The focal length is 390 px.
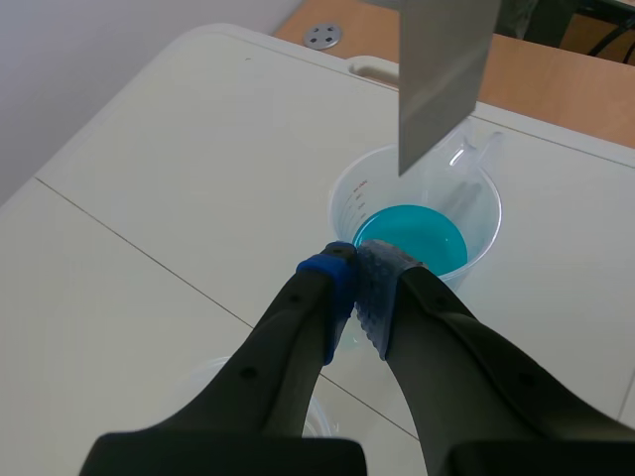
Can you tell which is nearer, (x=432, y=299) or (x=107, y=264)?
(x=432, y=299)

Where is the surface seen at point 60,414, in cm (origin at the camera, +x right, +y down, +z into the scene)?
(-19.5, 12.6, 28.9)

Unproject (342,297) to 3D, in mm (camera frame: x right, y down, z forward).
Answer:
(6, 15, 112)

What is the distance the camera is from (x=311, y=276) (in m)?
0.10

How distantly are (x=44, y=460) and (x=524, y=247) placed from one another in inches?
14.92

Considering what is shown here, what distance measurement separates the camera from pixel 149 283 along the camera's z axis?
32.7cm

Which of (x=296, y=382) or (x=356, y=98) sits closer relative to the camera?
(x=296, y=382)

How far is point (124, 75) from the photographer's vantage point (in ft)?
1.90

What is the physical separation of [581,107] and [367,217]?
0.52m

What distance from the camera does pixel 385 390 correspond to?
0.26 meters

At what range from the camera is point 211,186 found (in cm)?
36.3

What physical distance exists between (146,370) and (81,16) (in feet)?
1.57

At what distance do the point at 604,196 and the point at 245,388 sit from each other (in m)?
0.33

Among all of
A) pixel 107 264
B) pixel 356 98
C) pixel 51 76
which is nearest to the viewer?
pixel 107 264

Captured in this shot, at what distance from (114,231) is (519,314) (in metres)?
0.34

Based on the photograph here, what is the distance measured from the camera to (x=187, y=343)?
298 millimetres

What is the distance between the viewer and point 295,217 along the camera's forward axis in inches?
13.10

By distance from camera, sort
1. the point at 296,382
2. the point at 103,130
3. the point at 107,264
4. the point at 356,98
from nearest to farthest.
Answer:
the point at 296,382
the point at 107,264
the point at 356,98
the point at 103,130

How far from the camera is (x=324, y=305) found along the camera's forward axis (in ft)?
0.32

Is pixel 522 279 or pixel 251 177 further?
pixel 251 177

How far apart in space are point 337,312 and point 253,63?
0.40 m

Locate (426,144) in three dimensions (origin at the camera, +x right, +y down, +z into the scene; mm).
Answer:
(48, -46, 177)

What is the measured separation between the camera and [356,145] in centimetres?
35.7
